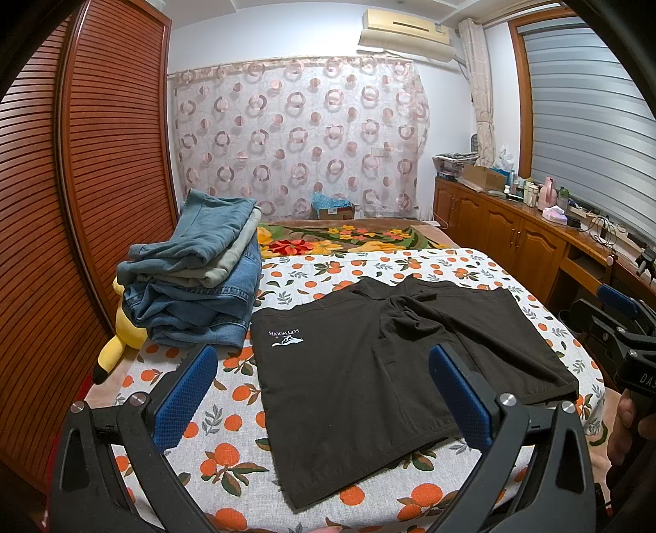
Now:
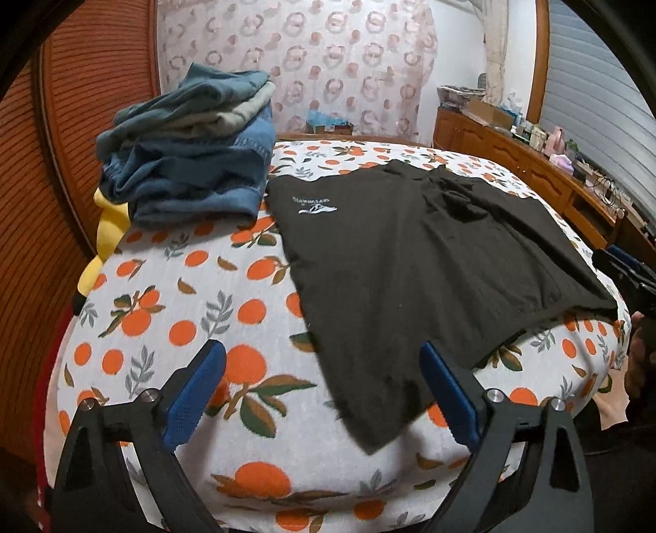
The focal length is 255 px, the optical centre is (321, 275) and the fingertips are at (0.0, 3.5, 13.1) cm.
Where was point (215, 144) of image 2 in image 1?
[206, 293]
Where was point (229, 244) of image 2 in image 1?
[222, 368]
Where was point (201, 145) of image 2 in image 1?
[196, 294]
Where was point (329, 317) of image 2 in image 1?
[283, 429]
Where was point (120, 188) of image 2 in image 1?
[139, 317]
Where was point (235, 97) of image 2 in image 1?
[219, 253]
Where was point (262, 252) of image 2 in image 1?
[243, 379]
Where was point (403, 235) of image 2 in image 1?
[351, 363]
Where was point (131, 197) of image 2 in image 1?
[149, 325]
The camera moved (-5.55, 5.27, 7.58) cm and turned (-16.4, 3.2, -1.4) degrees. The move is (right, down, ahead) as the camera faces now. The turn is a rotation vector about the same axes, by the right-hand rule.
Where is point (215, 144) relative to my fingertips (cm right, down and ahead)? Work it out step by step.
Same point in image 1: (206, 293)
Lens distortion: too large to triangulate
Estimated depth ≈ 18.1 cm
Right of the camera ≈ -9.0 cm
Down from the camera ≈ -11.1 cm
From the fingertips = (right, down, depth) − fingertips = (-9.0, -11.1, 18.1) − (0.0, 3.5, 13.1) = (-9.0, -14.6, 5.0) cm
Between the fingers? no
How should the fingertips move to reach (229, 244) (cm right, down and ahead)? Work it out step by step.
Same point in image 1: (222, 368)
Lens distortion: too large to triangulate
Estimated depth ≈ 20.1 cm
Right of the camera ≈ -7.6 cm
Down from the camera ≈ -2.6 cm
From the fingertips = (right, down, depth) − fingertips = (-7.6, -2.6, 20.1) − (0.0, 3.5, 13.1) = (-7.6, -6.1, 7.0) cm
Between the fingers? no
